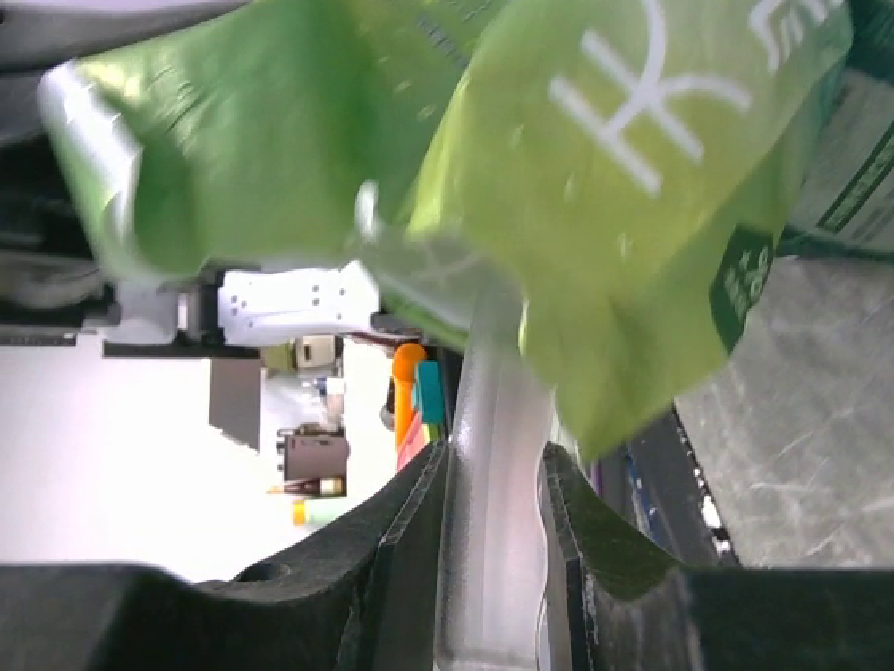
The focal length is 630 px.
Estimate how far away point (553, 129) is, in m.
0.11
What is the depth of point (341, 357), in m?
3.07
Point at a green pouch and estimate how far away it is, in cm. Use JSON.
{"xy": [604, 155], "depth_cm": 11.2}
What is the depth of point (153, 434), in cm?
295.3
